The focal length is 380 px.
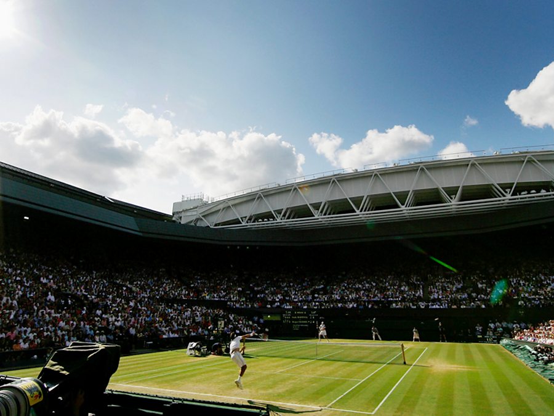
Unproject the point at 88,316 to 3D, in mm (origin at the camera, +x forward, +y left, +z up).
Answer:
(28668, 14612, -8414)

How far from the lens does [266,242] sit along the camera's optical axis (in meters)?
45.7

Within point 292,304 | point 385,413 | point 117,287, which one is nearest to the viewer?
point 385,413

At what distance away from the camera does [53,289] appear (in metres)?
30.2

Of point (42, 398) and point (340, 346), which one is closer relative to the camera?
point (42, 398)

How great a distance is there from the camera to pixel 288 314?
42527 millimetres

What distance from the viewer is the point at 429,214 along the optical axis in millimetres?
40900

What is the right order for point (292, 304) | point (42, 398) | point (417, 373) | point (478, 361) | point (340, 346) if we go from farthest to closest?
point (292, 304), point (340, 346), point (478, 361), point (417, 373), point (42, 398)

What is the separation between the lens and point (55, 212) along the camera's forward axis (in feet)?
101

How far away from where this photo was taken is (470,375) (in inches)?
667

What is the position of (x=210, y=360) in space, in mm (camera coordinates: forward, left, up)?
(21491, 3818, -8760)

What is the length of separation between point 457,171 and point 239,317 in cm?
2772

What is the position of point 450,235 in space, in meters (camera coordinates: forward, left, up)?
(42.34, -18.97, -3.06)

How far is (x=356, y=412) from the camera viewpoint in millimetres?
10943

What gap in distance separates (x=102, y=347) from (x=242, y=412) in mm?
2081

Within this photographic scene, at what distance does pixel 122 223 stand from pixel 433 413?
3333 cm

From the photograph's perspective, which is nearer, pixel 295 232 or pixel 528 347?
pixel 528 347

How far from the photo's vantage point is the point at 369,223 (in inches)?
1730

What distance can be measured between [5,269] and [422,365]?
3015 cm

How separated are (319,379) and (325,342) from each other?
1430 cm

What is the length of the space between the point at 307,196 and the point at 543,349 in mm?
27445

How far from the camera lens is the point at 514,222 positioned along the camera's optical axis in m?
37.1

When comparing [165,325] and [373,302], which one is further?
[373,302]
